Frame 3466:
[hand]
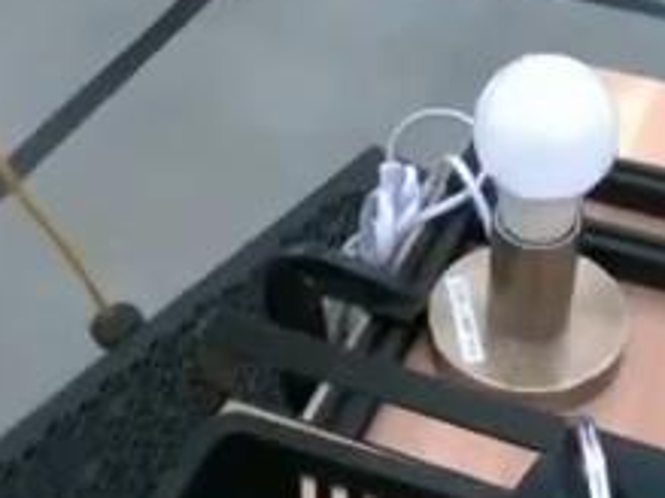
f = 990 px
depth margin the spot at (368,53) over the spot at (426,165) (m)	1.67
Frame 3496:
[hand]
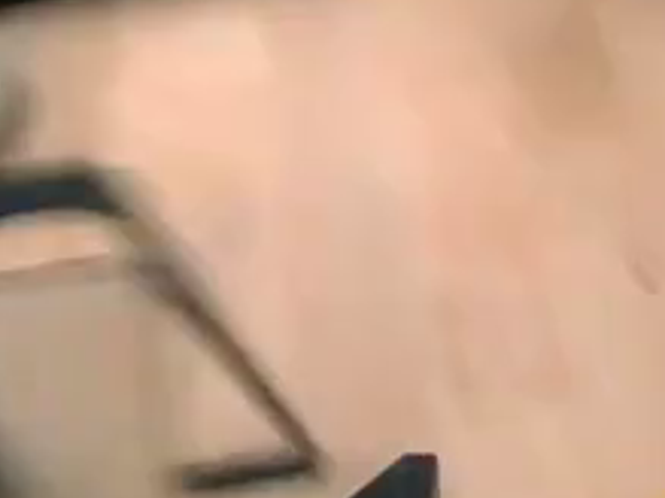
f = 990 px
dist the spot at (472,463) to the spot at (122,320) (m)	0.15
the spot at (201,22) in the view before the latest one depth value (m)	2.31
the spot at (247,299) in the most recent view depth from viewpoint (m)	0.38
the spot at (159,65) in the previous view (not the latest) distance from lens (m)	2.20
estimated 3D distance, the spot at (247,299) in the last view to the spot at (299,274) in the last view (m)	0.02
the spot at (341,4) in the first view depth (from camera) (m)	2.34
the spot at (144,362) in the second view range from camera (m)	0.38
